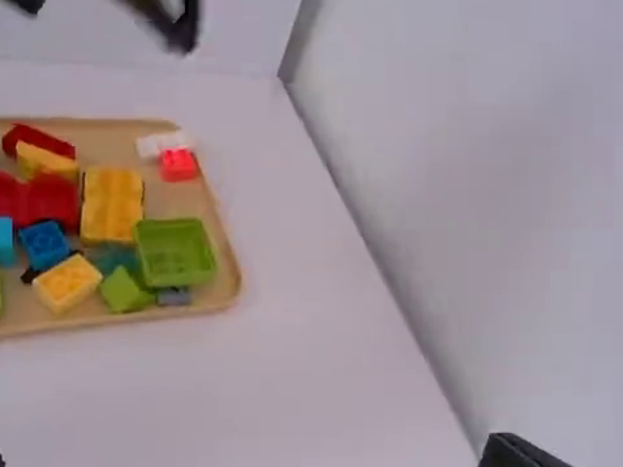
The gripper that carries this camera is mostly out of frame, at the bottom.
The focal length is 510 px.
The small blue brick at (46, 245) sideways from the fingers: how far? Answer in cm. Round it.
left by 17
Robot, how far are your fingertips from the green box at (173, 245)? Answer in cm. Round it.
38
Approach-axis distance from fingertips to the small blue brick at (46, 245), please. Answer in cm. Round it.
33
